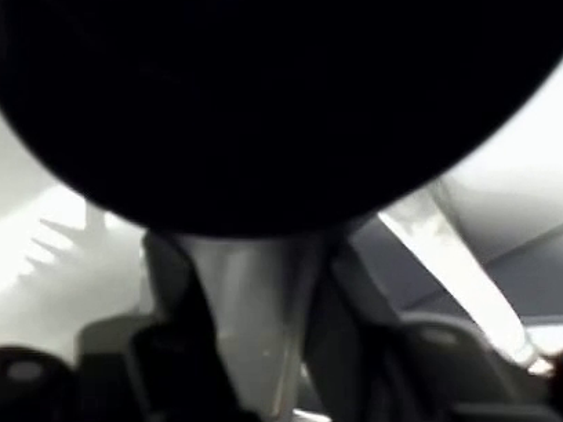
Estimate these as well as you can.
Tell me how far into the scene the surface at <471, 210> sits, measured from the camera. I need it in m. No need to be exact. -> 0.24 metres
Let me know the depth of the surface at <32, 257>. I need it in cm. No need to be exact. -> 20 centimetres
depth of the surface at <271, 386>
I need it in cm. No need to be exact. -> 17 centimetres
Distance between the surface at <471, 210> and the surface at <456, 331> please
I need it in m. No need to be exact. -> 0.10 metres
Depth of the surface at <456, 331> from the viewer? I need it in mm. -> 138 millimetres
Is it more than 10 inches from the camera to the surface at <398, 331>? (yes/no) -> no
